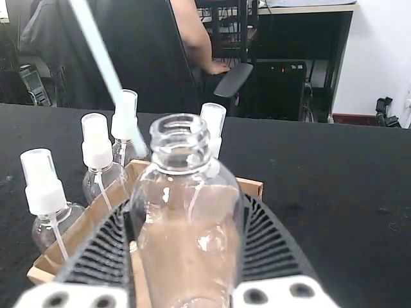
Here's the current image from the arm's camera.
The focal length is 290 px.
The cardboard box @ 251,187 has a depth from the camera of 28 cm.
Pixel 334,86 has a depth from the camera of 172 cm.
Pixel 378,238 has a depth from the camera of 27 cm.
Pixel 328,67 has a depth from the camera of 170 cm.
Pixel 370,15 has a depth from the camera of 144 cm.
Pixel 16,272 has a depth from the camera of 28 cm.
